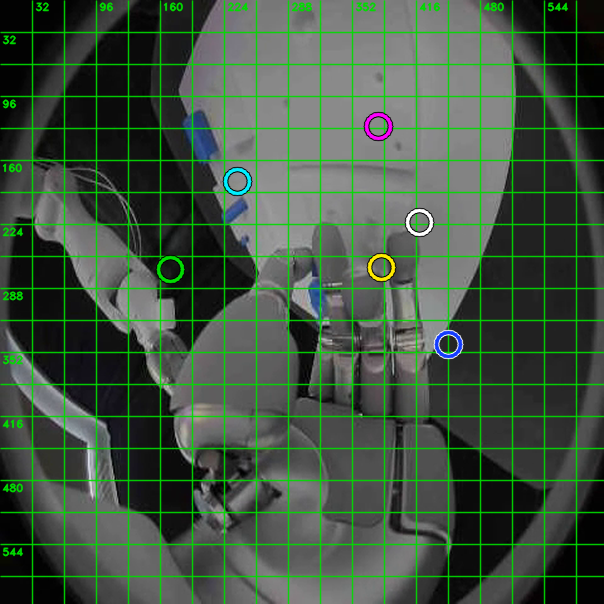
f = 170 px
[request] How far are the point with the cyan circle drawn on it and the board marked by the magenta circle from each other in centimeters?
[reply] 20.4
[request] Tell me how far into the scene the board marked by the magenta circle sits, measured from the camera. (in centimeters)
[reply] 6.7
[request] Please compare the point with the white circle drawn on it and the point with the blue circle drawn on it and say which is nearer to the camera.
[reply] point with the white circle drawn on it
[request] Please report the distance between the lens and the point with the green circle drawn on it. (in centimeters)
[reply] 97.8
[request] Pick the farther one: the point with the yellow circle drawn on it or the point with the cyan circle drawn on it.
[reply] point with the cyan circle drawn on it
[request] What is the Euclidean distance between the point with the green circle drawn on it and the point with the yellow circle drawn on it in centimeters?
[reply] 133.0
